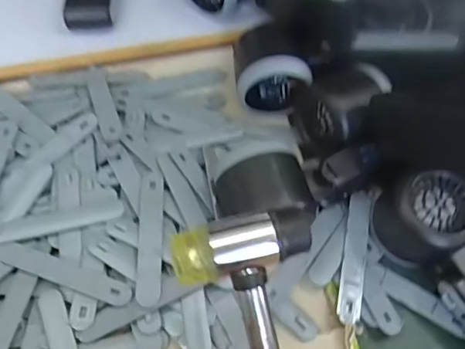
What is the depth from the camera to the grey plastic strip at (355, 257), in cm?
33.3
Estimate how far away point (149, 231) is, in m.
0.326
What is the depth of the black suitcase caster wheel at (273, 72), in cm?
38.8
